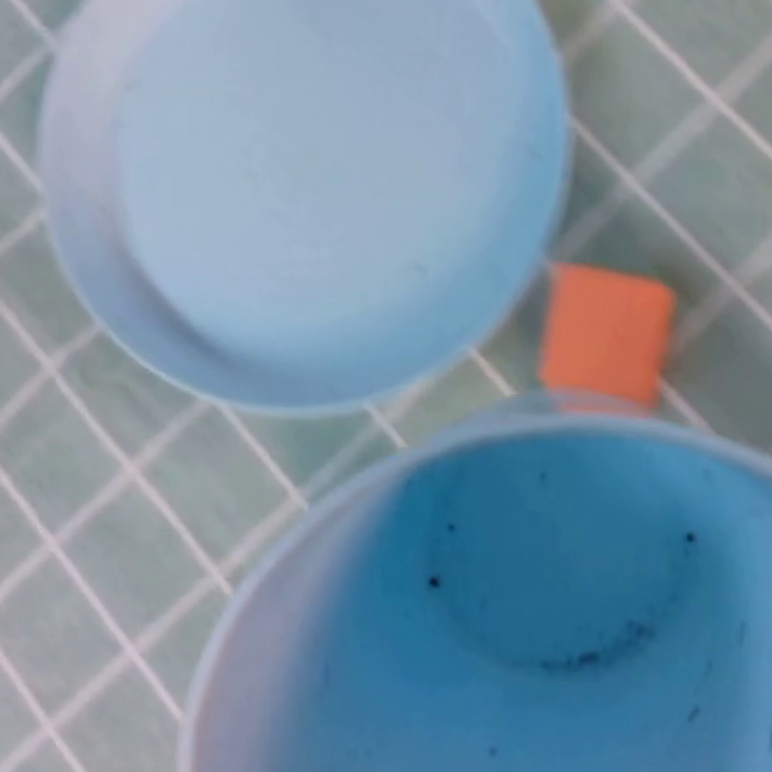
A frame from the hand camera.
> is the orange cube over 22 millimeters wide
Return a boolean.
True
